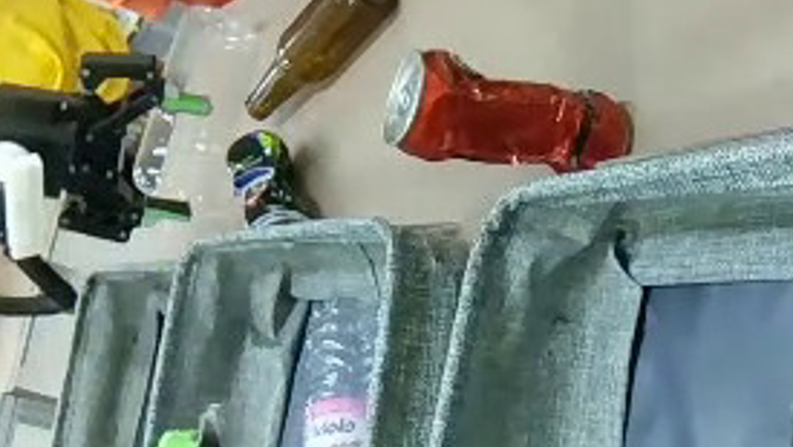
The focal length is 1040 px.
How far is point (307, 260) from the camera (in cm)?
69.8
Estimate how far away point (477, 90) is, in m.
0.52
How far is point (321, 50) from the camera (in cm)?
87.2
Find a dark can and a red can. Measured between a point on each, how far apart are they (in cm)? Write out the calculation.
Dark can: pixel (269, 191), depth ≈ 83.8 cm
Red can: pixel (451, 111), depth ≈ 50.8 cm
Gap in the image plane ≈ 16.5 cm
Depth gap = 83.8 - 50.8 = 33.0 cm
Straight-line distance = √(gap in the image plane² + depth gap²) = √(16.5² + 33.0²) = 36.9 cm
